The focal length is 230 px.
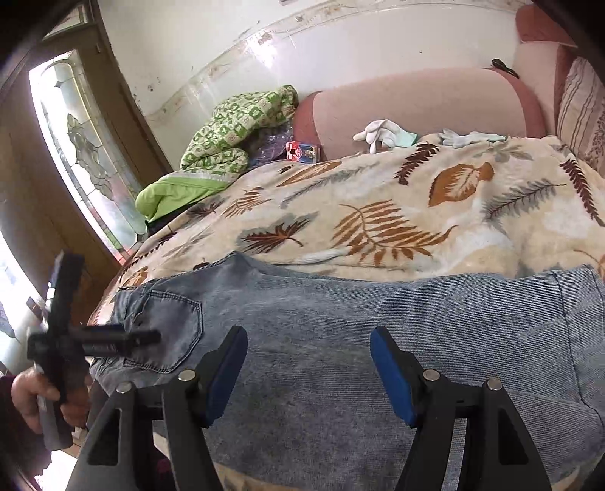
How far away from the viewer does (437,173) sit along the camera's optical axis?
32.8 cm

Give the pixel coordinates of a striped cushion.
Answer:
(582, 108)

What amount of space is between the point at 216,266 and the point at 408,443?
30.3 cm

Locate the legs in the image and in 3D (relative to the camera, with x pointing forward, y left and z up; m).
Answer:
[378,320], at (0.165, -0.054, -0.041)

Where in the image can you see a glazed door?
[79, 151]

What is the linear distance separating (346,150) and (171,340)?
1.951 feet

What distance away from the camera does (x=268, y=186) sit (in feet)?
1.87

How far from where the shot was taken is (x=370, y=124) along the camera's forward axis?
498mm

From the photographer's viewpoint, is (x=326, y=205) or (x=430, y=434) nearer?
(x=430, y=434)

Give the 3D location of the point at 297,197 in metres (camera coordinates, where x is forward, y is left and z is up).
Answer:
(0.446, 0.017, 0.136)

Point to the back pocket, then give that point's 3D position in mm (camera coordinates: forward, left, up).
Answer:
(170, 332), at (239, 164, -80)

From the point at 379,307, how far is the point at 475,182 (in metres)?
0.28

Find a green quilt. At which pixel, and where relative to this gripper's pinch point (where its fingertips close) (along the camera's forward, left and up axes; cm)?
(234, 128), offset (48.8, 22.9, 47.0)

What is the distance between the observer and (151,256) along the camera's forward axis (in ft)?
1.79

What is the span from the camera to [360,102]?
0.50 metres

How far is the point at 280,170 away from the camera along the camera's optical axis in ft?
2.04

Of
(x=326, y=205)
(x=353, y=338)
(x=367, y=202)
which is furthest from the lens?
(x=326, y=205)

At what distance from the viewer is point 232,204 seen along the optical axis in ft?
1.75

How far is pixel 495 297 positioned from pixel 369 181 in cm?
31.5

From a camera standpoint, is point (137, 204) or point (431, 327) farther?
point (137, 204)

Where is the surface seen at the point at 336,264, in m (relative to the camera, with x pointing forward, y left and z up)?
(0.250, -0.032, 0.002)

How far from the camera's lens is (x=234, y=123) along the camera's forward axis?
614 millimetres
